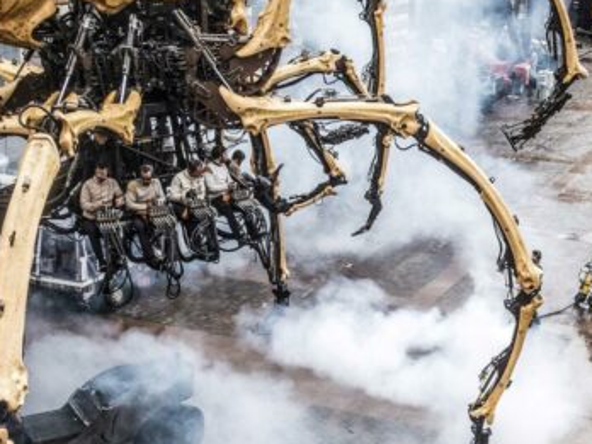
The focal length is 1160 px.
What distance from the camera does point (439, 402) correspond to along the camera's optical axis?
1709 centimetres

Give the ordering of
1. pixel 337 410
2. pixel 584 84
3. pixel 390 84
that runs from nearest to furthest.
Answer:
pixel 337 410 < pixel 390 84 < pixel 584 84

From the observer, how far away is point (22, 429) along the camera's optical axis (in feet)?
44.3

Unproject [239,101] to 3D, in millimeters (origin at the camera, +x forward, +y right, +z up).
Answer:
(12439, -596, 1281)

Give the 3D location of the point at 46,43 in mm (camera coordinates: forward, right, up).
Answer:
(12286, -2556, 1844)

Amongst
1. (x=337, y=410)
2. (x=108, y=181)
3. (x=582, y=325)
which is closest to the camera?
(x=108, y=181)

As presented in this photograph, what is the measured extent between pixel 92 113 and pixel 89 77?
3.72ft

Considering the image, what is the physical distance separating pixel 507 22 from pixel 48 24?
35.7 metres

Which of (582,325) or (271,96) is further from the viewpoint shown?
(582,325)

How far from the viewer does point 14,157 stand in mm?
24606

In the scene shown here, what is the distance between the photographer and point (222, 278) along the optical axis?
74.6 feet

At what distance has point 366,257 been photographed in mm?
23921

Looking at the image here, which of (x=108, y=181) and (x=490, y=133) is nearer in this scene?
(x=108, y=181)

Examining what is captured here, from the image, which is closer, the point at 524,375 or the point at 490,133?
the point at 524,375

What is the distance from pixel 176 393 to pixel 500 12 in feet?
119

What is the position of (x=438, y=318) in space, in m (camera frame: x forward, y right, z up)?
(20.30, 2.49, -1.70)

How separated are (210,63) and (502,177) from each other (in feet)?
65.6

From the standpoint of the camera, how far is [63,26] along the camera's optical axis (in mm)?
12262

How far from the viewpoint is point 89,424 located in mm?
13977

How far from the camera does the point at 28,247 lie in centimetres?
933

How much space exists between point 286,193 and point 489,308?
6.52m

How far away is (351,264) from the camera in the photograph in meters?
23.5

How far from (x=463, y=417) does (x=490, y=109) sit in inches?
1017
